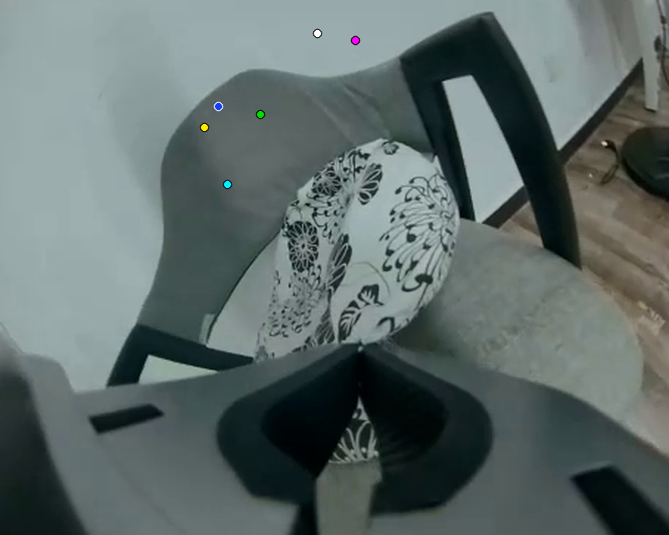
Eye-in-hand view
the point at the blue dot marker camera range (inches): 12.2
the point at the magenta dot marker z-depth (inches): 11.0
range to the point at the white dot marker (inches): 10.5
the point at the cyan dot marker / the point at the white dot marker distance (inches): 12.7
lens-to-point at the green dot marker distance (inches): 12.5
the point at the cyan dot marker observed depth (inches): 14.3
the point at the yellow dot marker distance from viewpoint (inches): 12.6
